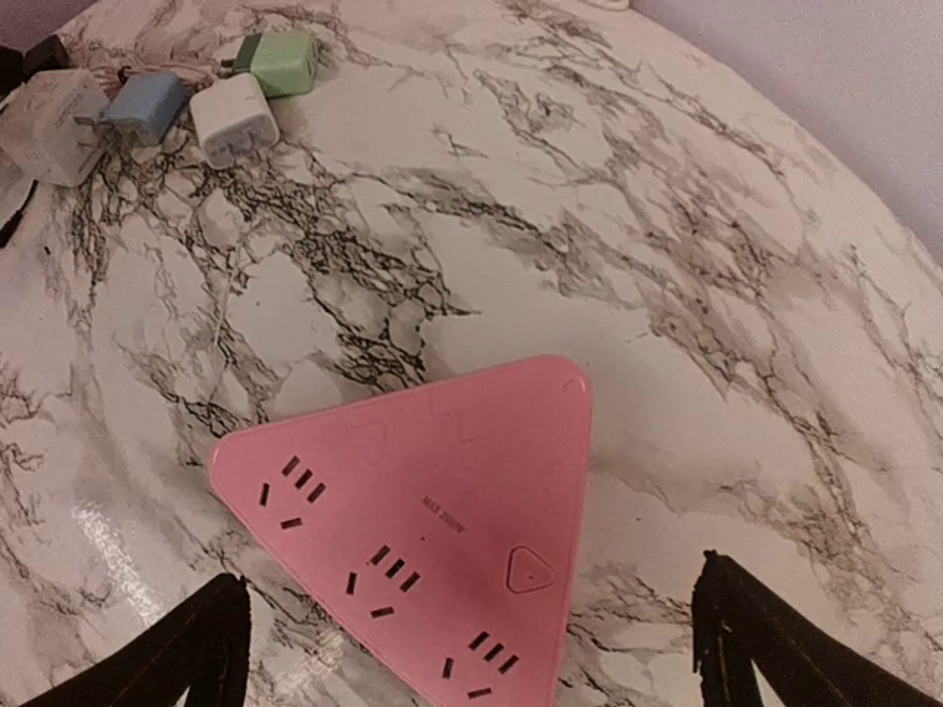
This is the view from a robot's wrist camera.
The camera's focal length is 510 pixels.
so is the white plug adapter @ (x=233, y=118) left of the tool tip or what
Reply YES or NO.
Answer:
YES
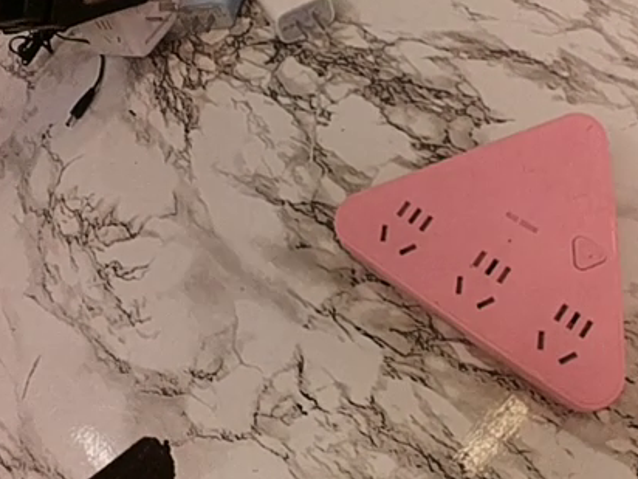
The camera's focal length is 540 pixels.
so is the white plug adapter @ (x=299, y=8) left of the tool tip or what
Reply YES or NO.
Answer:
YES
